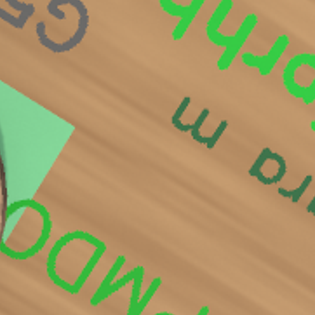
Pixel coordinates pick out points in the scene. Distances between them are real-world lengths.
**What's the as-the-crow-flies distance from point (240, 277) to point (168, 114)?**
1.8 inches

**Report the depth value at point (168, 114).**
9.5 inches

**What depth would a depth sensor at the camera report for point (240, 277)?**
9.8 inches

**Range to point (314, 26)?**
9.1 inches

